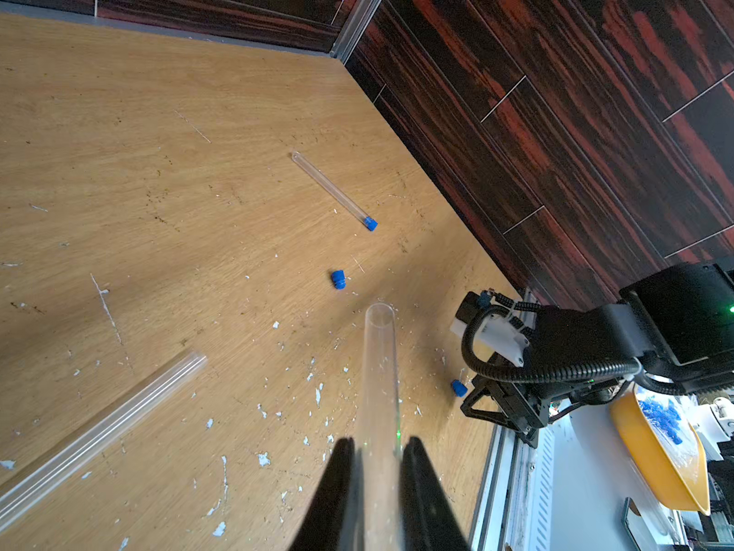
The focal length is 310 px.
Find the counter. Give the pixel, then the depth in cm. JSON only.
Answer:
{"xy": [65, 143], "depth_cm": 28.7}

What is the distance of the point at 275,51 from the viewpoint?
0.588 metres

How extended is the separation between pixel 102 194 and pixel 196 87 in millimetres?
212

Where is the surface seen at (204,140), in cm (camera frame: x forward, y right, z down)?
(38.6, -19.9, -15.5)

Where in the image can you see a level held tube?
(379, 372)

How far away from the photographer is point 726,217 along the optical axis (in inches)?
21.52

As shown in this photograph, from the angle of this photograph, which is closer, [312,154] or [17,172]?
[17,172]

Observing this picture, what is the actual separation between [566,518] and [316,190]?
60.2cm

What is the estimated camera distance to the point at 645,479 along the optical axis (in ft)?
2.142

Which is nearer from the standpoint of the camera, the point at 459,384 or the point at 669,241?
the point at 459,384

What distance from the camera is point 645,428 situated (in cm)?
64.3

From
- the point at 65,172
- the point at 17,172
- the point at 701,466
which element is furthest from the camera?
the point at 701,466

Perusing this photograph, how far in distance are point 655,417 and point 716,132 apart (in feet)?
1.808

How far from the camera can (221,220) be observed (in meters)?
0.347

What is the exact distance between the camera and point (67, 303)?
0.770 ft

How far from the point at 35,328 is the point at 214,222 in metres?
0.165

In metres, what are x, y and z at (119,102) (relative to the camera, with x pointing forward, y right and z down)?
(0.340, -0.265, -0.173)

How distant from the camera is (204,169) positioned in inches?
14.37

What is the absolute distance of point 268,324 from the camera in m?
0.323
